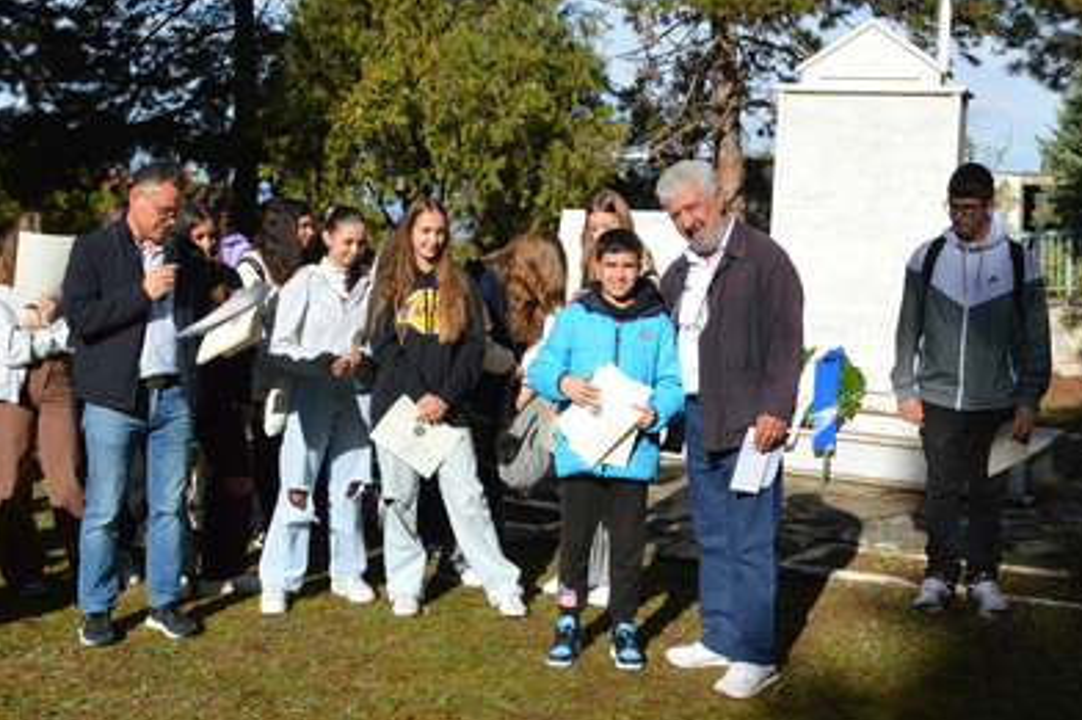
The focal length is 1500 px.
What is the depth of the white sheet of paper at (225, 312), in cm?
570.3
